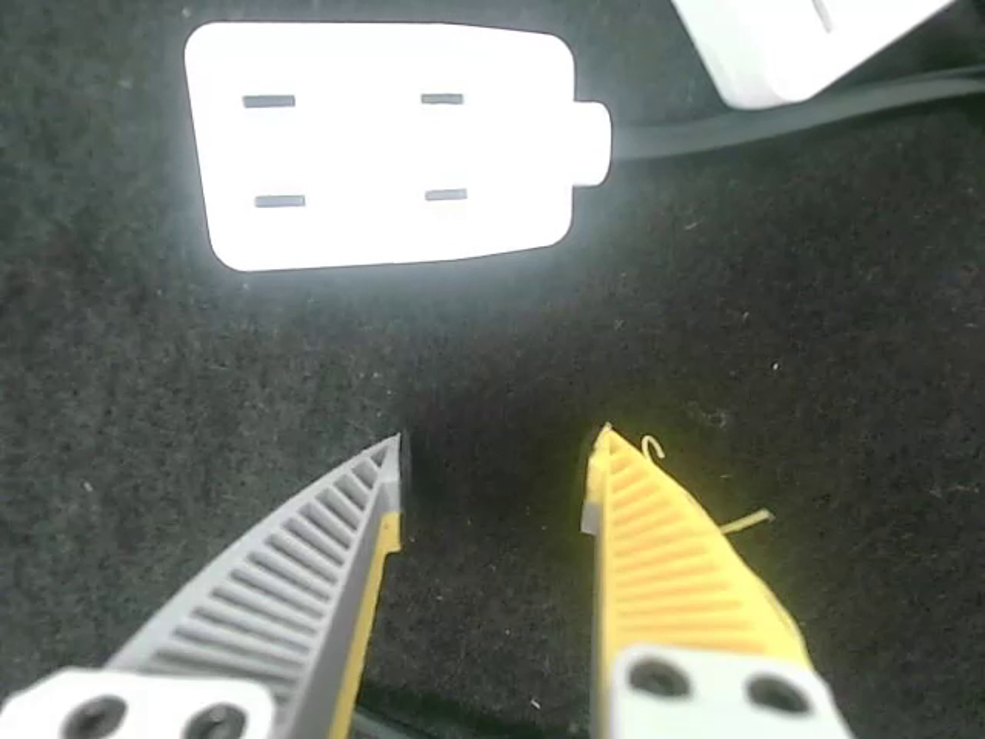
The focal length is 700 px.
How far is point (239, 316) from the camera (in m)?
0.113
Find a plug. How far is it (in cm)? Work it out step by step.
Pixel: (357, 142)
Opposite edges: (197, 148), (610, 129)
Apparent size = √((610 - 197)² + (148 - 129)²) = 413 px
Actual size ≈ 5.5 cm
Depth = focal length × actual size / apparent size = 700 × 5.5 / 413 = 9.3 cm
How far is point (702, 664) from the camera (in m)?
0.072
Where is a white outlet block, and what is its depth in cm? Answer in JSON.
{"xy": [771, 53], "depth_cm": 9.2}
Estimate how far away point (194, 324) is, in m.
0.113
